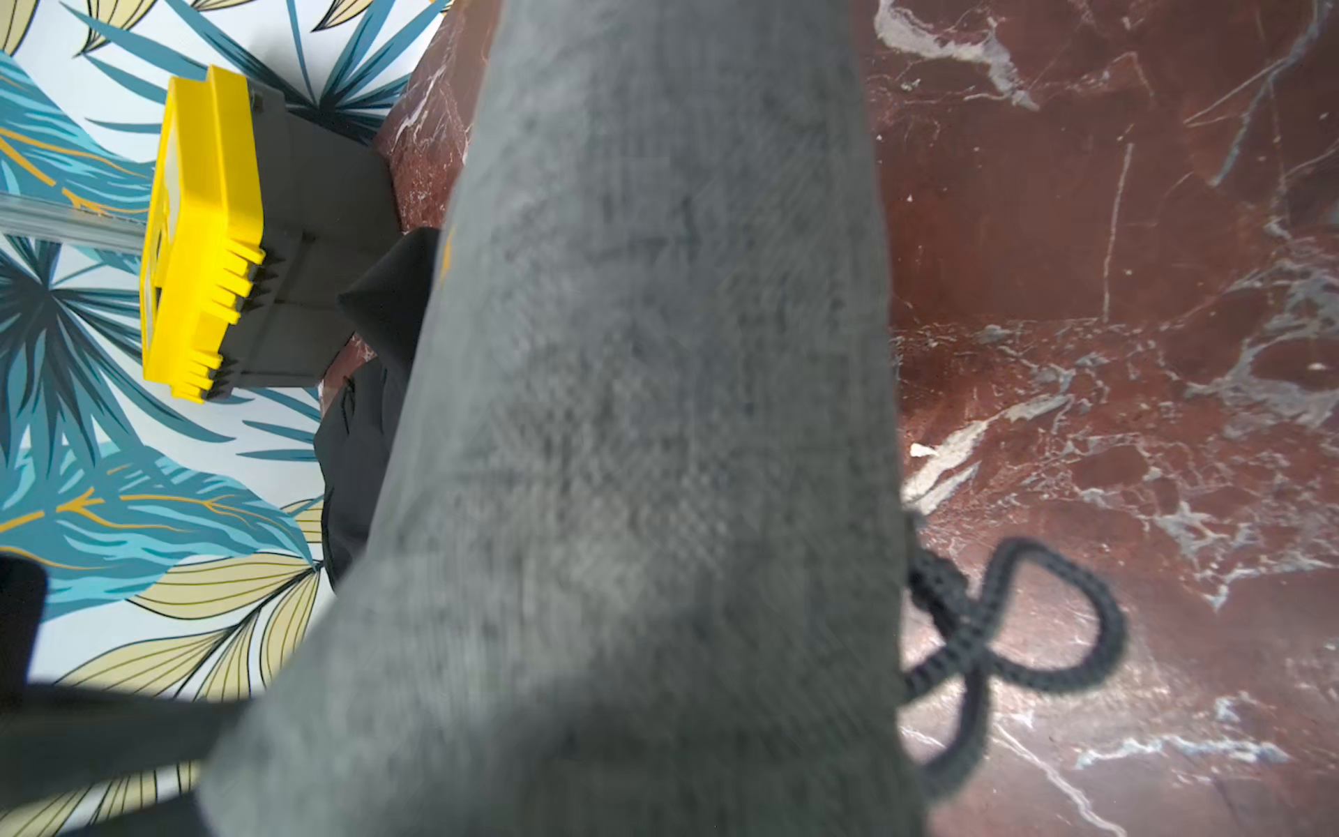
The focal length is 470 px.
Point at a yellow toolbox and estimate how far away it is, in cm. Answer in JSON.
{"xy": [272, 204], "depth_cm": 42.4}
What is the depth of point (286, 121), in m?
0.463
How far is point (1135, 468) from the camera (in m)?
0.173
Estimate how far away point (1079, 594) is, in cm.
18.3
